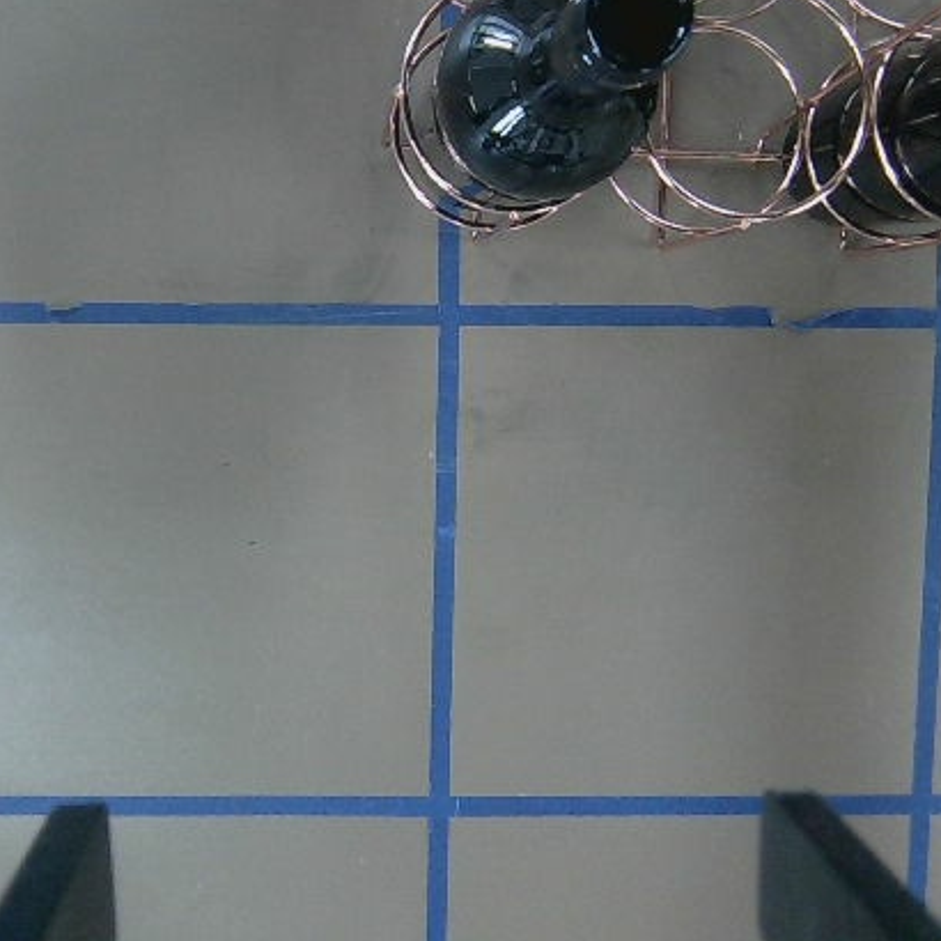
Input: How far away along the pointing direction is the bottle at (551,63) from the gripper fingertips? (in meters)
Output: 0.144 m forward.
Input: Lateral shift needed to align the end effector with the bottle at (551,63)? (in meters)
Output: 0.043 m to the right or so.
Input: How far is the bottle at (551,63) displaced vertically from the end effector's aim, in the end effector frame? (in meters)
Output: Offset is 0.146 m up.
